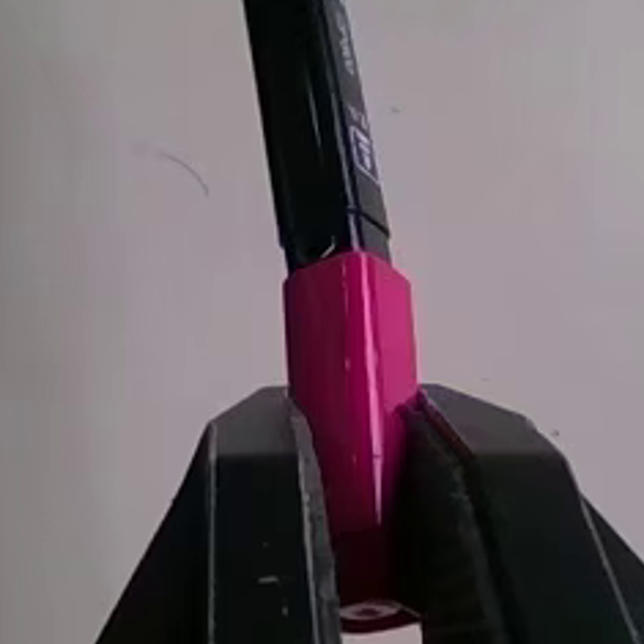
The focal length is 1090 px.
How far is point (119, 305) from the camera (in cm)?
18.2
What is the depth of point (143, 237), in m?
0.19
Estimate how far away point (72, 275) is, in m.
0.19
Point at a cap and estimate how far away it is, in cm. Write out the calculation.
Pixel: (349, 417)
Endpoints: (344, 250), (371, 627)
Size in the image = sqrt((371 - 344)^2 + (627 - 250)^2) = 378 px
Real size ≈ 3.3 cm
Depth = focal length * real size / size in the image = 1090 * 3.3 / 378 = 9.5 cm
